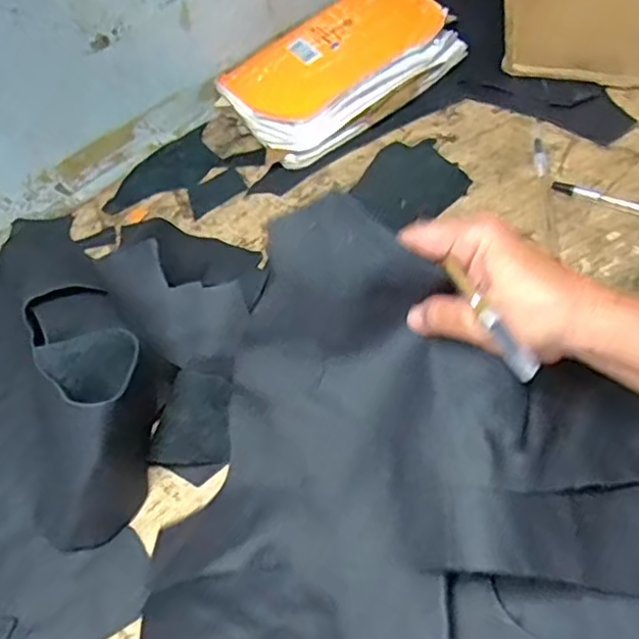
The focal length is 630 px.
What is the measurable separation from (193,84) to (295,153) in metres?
0.146

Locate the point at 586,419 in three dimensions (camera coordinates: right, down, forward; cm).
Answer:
(15.0, 5.6, 34.9)

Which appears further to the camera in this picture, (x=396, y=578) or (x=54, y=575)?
(x=54, y=575)

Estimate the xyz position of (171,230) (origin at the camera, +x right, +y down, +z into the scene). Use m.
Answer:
(-0.125, -0.076, 0.536)

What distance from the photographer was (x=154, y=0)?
0.531 m

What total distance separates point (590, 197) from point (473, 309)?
213 millimetres

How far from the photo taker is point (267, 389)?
39.5 centimetres

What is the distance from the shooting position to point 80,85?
54.6 centimetres

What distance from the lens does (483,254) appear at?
31.5 centimetres

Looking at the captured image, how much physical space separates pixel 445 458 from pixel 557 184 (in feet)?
0.826

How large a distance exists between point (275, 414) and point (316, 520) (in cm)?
6.9

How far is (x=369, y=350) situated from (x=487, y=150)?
235 millimetres

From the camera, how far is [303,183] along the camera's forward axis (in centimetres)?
54.2

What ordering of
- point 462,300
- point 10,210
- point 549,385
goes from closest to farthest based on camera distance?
point 462,300, point 549,385, point 10,210

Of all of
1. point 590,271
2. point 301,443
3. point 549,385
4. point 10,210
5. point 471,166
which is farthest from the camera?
point 10,210

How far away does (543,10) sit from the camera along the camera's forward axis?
46.8cm

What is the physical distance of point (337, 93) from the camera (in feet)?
1.764

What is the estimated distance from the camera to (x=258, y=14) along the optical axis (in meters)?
0.590

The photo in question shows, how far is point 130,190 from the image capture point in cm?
58.2

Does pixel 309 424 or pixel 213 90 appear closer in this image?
pixel 309 424

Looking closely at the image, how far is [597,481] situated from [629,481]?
1.9cm

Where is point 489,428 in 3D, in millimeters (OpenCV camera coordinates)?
(89, 57, 327)

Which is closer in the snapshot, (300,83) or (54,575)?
(54,575)
